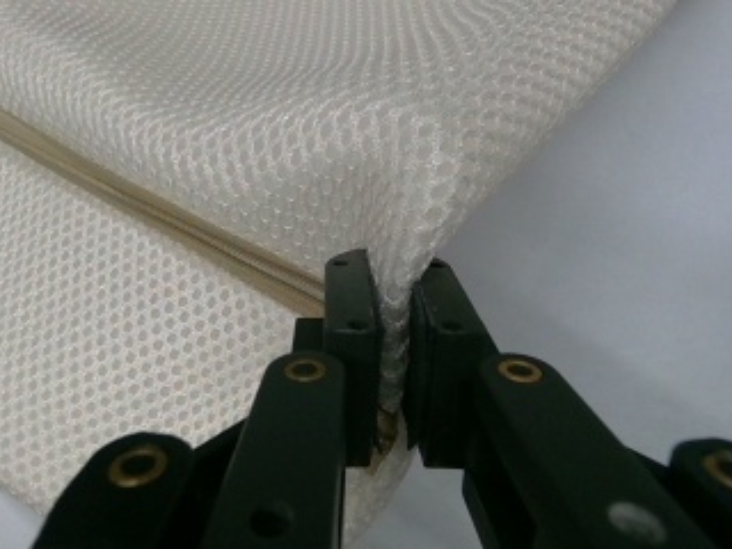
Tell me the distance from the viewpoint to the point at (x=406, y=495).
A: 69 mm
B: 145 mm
B
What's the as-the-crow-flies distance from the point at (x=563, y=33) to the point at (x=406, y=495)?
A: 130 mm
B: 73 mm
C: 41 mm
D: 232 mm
A
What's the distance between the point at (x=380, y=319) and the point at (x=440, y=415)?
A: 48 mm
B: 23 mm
B
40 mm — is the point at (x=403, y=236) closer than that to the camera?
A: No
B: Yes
A
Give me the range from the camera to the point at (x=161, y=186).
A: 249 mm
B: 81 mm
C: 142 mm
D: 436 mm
C
